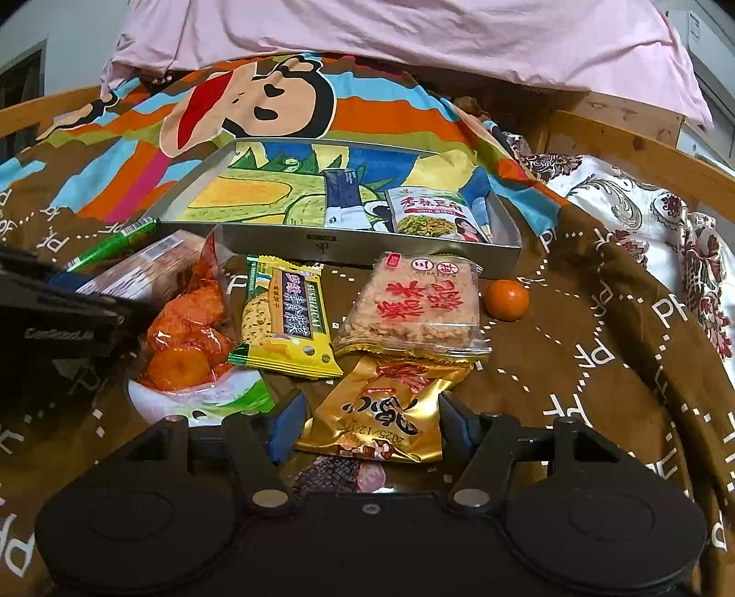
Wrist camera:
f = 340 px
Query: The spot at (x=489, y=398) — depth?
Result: 170 millimeters
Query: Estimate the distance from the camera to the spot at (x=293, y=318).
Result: 193 millimeters
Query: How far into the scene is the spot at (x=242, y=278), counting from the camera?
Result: 224 millimeters
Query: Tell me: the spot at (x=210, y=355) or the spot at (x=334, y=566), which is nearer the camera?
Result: the spot at (x=334, y=566)
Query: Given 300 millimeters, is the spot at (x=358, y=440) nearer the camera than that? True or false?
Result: true
